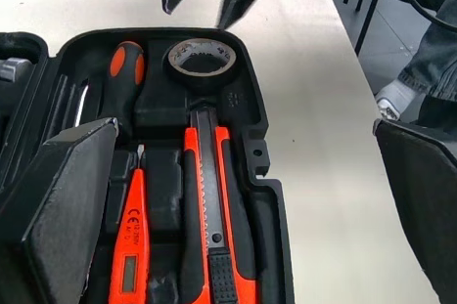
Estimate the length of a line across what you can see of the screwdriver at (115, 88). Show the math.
True size ≈ 2.3 cm
Endpoints: (104, 86), (137, 93)
Apparent size = sqrt((137 - 104)^2 + (93 - 86)^2) = 34 px
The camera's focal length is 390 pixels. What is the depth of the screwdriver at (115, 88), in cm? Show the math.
Distance from the camera = focal length * true size / apparent size = 390 * 2.3 / 34 = 26.4 cm
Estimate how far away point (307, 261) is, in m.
0.208
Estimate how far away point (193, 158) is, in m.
0.231
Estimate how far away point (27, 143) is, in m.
0.223
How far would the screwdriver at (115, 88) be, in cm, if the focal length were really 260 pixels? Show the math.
Distance from the camera = focal length * true size / apparent size = 260 * 2.3 / 34 = 17.6 cm
